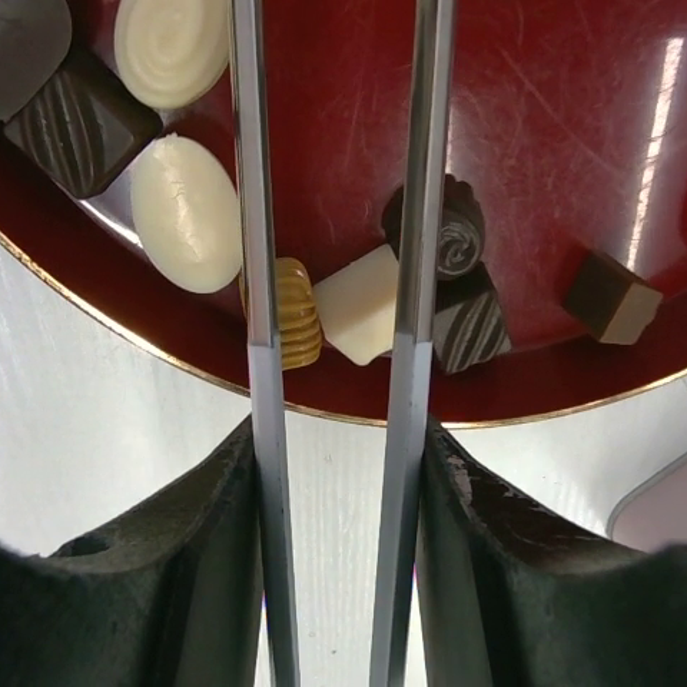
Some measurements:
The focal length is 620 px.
> If the image were flipped left-to-right, on which side of the cream-white chocolate cube near (358, 292) would the cream swirl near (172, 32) be, left or right?
right
> Which way in the image should the light brown block near (610, 301) be dragged so it ends up nearer the cream-white chocolate cube near (358, 292), left or right?
left
> Two claims: the cream swirl is to the left of the light brown block near (610, 301), or the cream swirl is to the right of the light brown block near (610, 301), from the camera's view. Which direction appears in the true claim: left or right?
left
> Scanning this photo from bottom to top, which of the cream swirl or the light brown block near (610, 301) do you reach last?
the cream swirl
